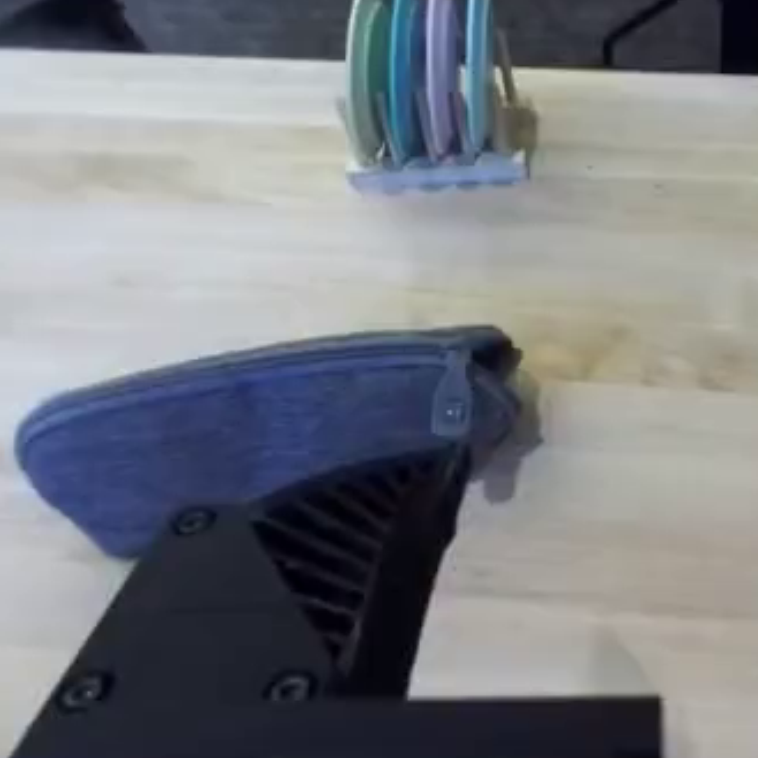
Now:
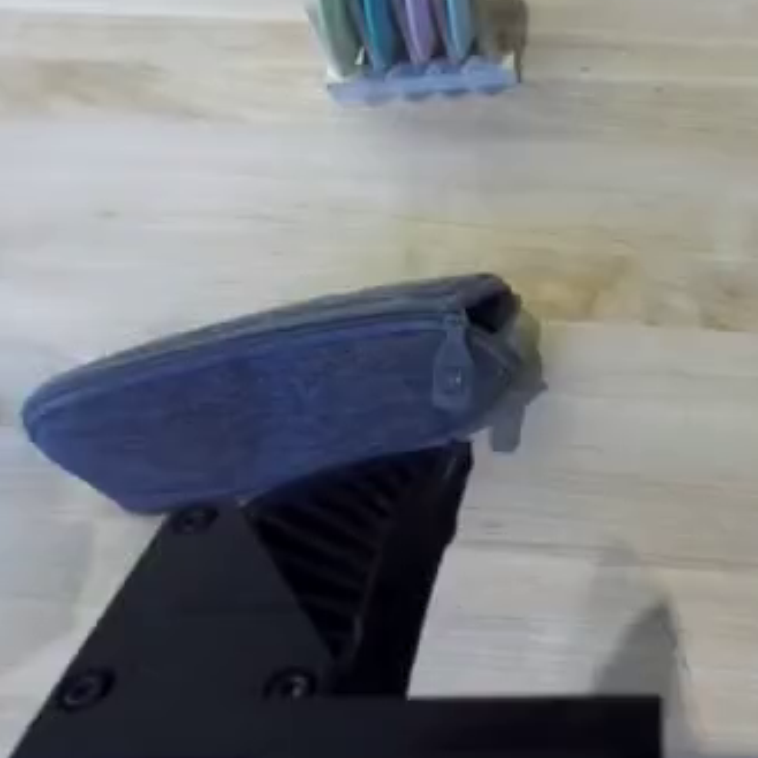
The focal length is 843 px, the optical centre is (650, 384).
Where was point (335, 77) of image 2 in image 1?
[356, 168]
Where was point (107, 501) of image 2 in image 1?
[88, 542]
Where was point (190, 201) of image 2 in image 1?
[207, 272]
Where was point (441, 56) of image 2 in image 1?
[456, 151]
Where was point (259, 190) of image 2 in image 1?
[275, 263]
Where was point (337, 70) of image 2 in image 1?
[359, 161]
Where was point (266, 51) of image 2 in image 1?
[294, 149]
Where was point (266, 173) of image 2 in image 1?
[283, 250]
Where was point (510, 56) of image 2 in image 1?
[520, 153]
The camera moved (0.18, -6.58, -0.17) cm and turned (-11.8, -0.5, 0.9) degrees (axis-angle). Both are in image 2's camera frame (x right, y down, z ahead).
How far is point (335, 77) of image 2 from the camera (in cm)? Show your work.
In image 1: (356, 168)
Lens distortion: small
Without the rotation = (356, 168) rotated by (11.8, 0.5, -0.9) degrees = (336, -24)
Shift in y = -24 − 77 = -101 px
Pixels from centre = -24 − 384 = -408 px
Depth = (focal length × move down − pixels from centre × move ahead) ÷ shift = (843 × (-6.58) − (-408) × (-0.17)) ÷ (-101) = (-5546.94 − 69.36) ÷ (-101) = -5616.3 ÷ (-101) = 55.6 cm
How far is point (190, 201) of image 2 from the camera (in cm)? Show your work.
In image 1: (207, 272)
Lens distortion: small
Without the rotation = (207, 272) rotated by (11.8, 0.5, -0.9) degrees = (191, 96)
Shift in y = 96 − 201 = -105 px
Pixels from centre = 96 − 384 = -288 px
Depth = (focal length × move down − pixels from centre × move ahead) ÷ shift = (843 × (-6.58) − (-288) × (-0.17)) ÷ (-105) = (-5546.94 − 48.96) ÷ (-105) = -5595.9 ÷ (-105) = 53.3 cm
